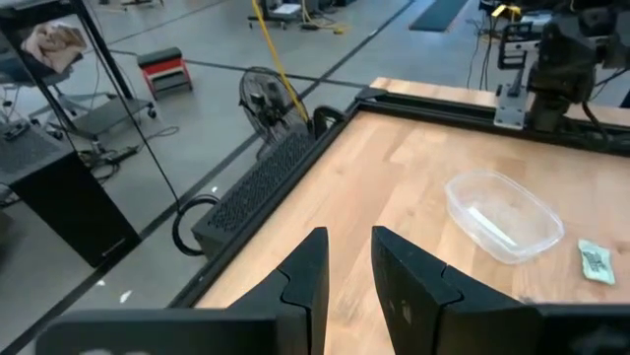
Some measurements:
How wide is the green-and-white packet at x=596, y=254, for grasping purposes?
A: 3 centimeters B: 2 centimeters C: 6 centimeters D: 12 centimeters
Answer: A
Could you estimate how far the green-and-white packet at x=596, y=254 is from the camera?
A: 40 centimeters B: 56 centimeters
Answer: A
